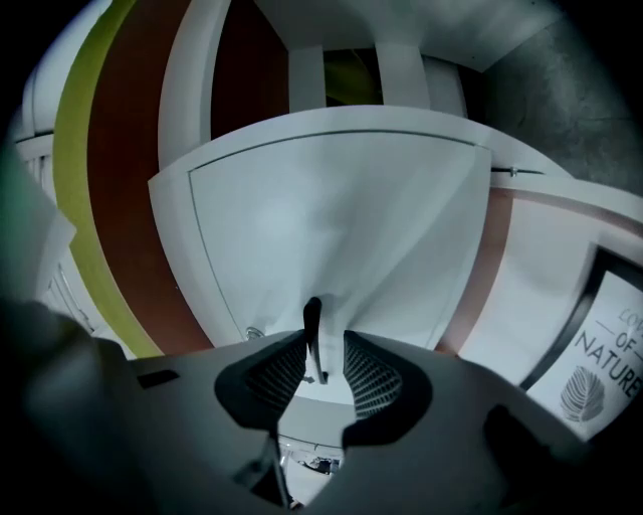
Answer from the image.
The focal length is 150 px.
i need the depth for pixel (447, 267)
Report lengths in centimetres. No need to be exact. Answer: Depth: 7 centimetres.
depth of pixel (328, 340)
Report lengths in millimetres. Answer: Roughly 107 millimetres from the viewpoint.
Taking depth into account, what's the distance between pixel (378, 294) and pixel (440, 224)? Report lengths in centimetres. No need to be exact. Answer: Straight line: 5 centimetres.
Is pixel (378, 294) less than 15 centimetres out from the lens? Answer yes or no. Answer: Yes.
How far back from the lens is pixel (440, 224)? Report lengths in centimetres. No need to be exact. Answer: 6 centimetres from the camera.
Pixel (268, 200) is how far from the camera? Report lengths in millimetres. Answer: That's 74 millimetres.
